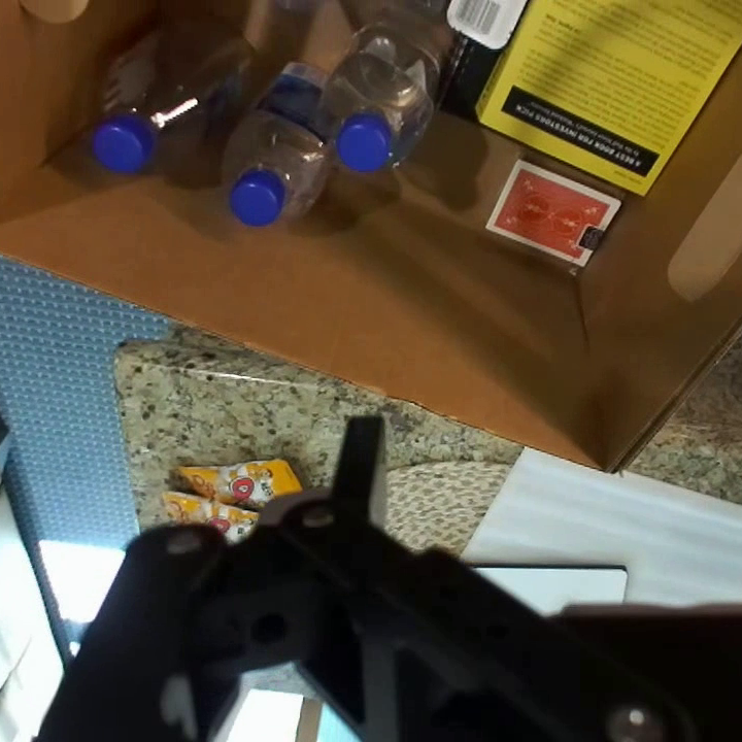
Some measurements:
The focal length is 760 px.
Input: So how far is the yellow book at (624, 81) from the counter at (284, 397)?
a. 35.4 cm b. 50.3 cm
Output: a. 35.4 cm
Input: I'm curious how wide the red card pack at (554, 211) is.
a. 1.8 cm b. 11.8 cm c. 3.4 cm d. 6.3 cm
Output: d. 6.3 cm
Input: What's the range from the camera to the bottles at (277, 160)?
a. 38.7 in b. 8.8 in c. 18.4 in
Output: c. 18.4 in
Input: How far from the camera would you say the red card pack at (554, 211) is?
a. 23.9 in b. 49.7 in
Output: a. 23.9 in
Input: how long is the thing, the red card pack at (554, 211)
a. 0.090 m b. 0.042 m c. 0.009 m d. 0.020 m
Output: a. 0.090 m
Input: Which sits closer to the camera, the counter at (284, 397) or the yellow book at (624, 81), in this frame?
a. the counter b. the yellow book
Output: b. the yellow book
